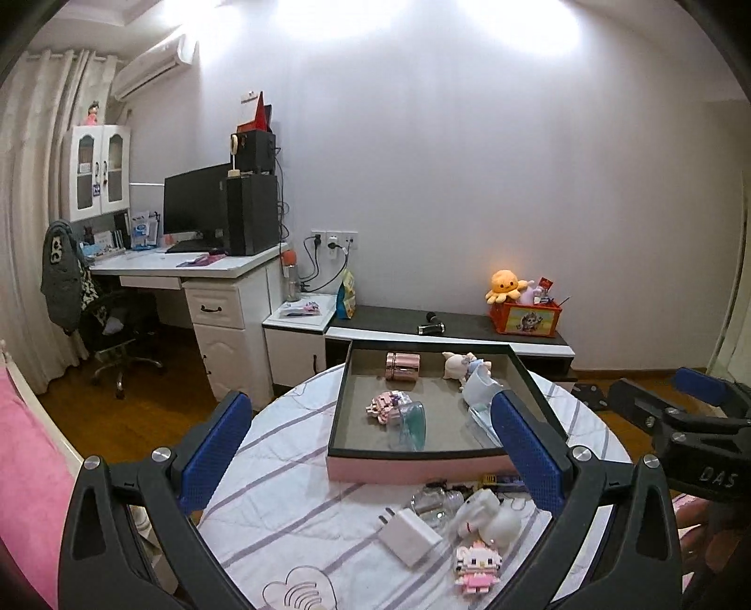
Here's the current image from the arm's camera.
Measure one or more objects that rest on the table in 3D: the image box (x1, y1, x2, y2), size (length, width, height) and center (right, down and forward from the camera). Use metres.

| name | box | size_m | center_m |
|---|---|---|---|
| white power adapter | [379, 508, 442, 567] | [0.049, 0.034, 0.034] | [0.032, 0.216, 0.203] |

